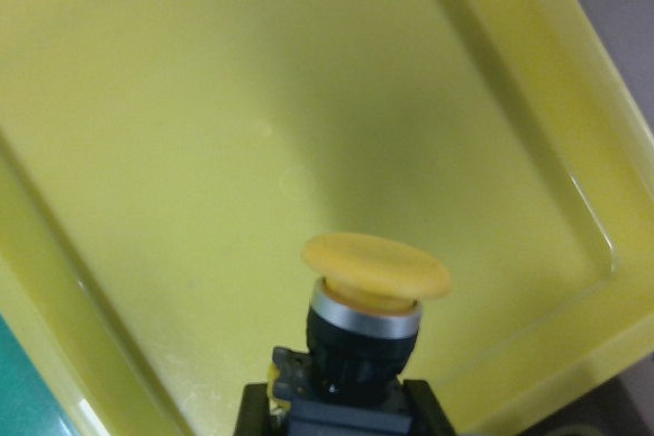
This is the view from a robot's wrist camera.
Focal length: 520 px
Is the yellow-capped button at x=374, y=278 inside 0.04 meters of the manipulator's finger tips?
No.
